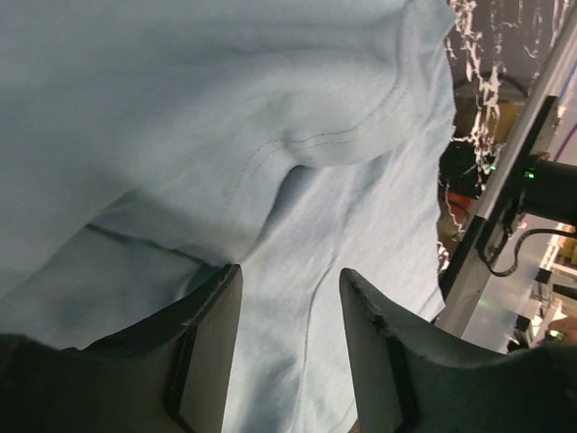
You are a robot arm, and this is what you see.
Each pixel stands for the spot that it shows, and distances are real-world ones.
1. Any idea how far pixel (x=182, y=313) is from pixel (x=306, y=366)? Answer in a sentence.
The estimated distance from pixel (x=306, y=366) to pixel (x=182, y=313) is 15.3 centimeters.
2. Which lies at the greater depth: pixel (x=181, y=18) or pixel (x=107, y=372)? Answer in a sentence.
Measured from the camera, the farther of pixel (x=181, y=18) and pixel (x=107, y=372) is pixel (x=181, y=18).
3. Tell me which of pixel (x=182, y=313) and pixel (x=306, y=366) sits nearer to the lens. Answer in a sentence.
Between pixel (x=182, y=313) and pixel (x=306, y=366), the one closer to the camera is pixel (x=182, y=313).
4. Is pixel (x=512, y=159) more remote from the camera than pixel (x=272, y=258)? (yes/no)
yes
